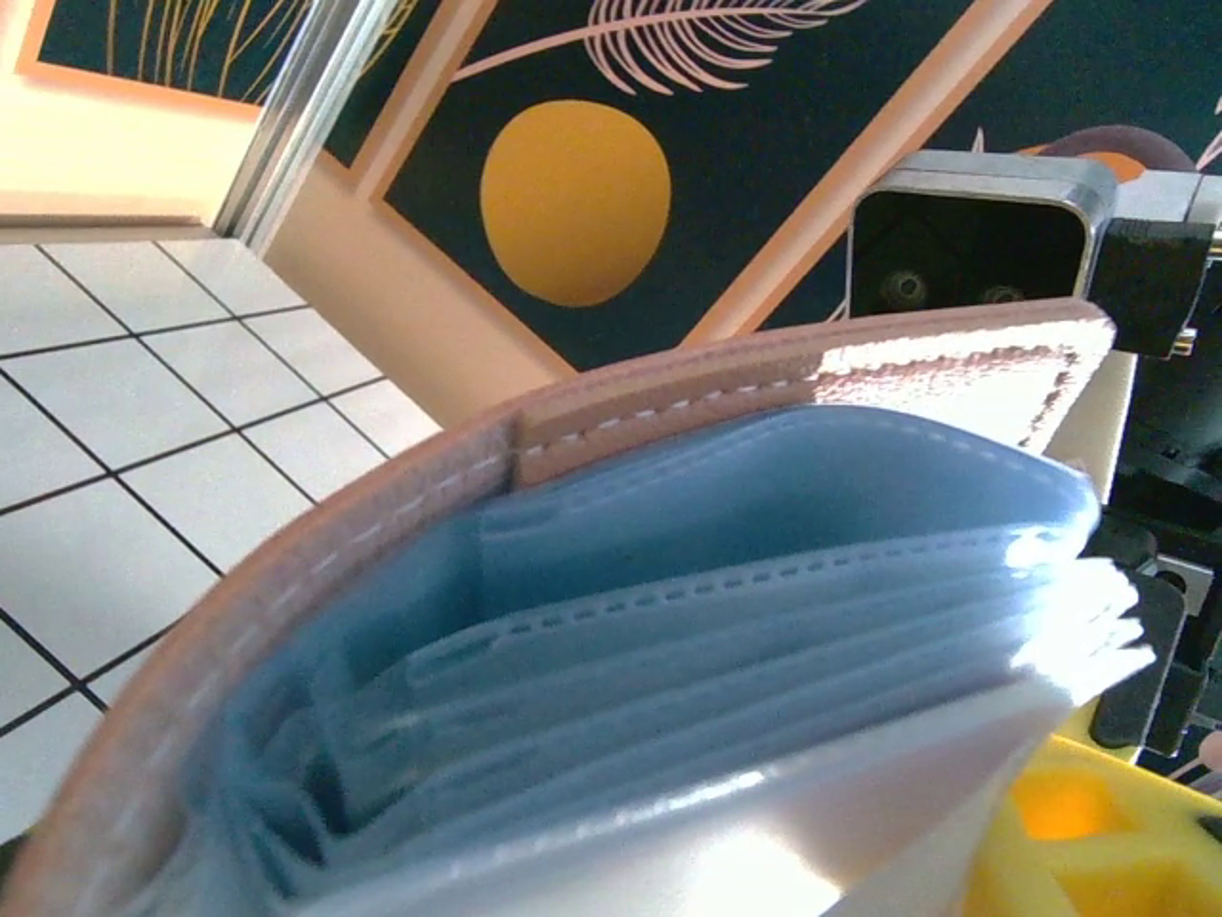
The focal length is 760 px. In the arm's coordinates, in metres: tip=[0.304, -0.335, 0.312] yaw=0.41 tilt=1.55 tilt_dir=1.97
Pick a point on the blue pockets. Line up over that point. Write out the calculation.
Blue pockets: at (726, 631)
Spot straight below the gripper: (618, 737)
Offset right in the picture ≈ -0.012 m, after correcting for the viewing angle (in raw pixels, the point is right of the landing spot)
Offset up in the picture ≈ -0.018 m, after correcting for the viewing angle (in raw pixels, the point is above the landing spot)
Picture right, in the arm's axes = (cos(yaw), sin(yaw)) = (cos(0.41), sin(0.41)) = (0.917, 0.399)
Picture up, in the arm's axes = (-sin(yaw), cos(yaw)) = (-0.399, 0.917)
Move = offset right × picture right + offset up × picture up = -0.012 × (0.917, 0.399) + (-0.018) × (-0.399, 0.917) = (-0.004, -0.021) m
Target = tip + move = (0.304, -0.335) + (-0.004, -0.021) = (0.300, -0.356) m
Distance to move = √((-0.004)² + (-0.021)²) = 0.021 m
Lined up already (within 0.02 m)? 0.021 ≥ 0.02, so no
